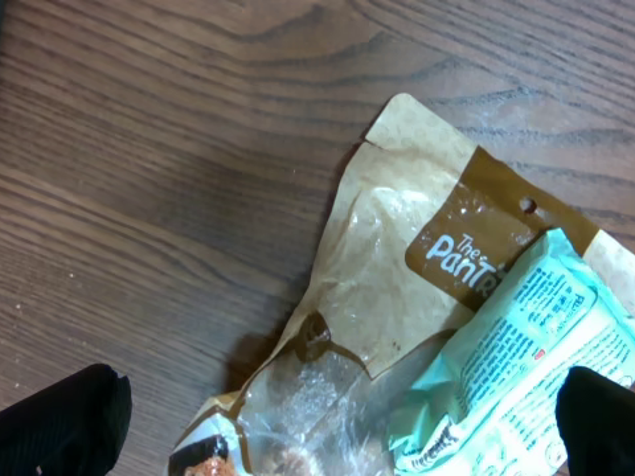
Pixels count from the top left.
The spot at pixel <128, 200> sits 21.3 centimetres from the camera.
Measured from the camera, the spot at pixel <512, 421> is 17.4 centimetres away.
The range from the camera to the spot at pixel <195, 236> is 21.4 centimetres.
Measured in 3D, the distance from the spot at pixel <195, 236> to the spot at pixel <128, 200> is 3.7 centimetres.
Measured point to point, the spot at pixel <457, 20> and the spot at pixel <580, 253> are 11.7 centimetres apart.
In this image, the depth of the spot at pixel <580, 253> is roughly 19.2 centimetres.
The spot at pixel <457, 20> is at a depth of 18.0 centimetres.
